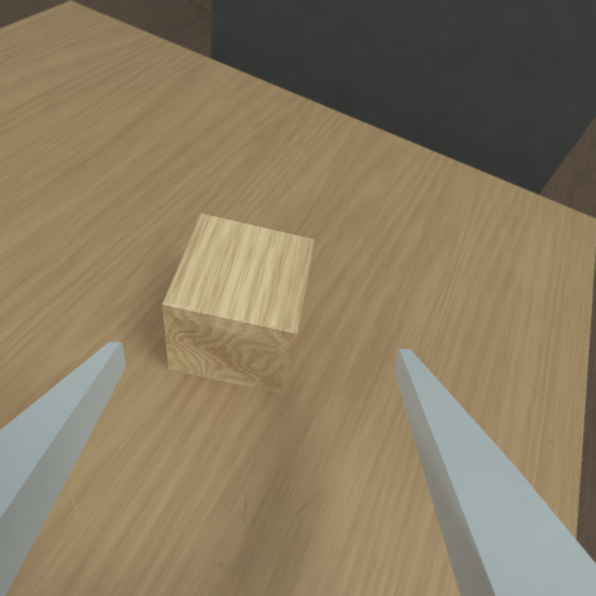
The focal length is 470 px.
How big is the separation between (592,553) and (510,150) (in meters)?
0.961

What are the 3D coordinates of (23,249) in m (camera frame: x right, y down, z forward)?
(-0.151, -0.027, 0.259)

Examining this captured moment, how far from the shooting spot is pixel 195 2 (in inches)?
94.87

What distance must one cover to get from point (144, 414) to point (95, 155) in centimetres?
19.1

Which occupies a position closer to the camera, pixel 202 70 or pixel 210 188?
pixel 210 188

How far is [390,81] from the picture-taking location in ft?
2.077

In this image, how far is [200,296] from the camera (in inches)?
7.53

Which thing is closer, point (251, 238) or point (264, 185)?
point (251, 238)

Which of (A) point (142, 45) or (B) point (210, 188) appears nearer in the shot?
(B) point (210, 188)

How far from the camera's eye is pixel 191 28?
7.410 feet

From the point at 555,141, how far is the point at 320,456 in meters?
0.562

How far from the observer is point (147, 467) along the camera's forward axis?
20.0 cm

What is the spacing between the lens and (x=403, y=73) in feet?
2.031

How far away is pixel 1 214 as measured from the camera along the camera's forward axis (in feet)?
0.890

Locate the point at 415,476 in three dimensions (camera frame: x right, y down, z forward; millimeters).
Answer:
(54, 83, 218)

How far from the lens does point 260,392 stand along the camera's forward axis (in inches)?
9.07

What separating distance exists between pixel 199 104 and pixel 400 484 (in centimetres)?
31.2

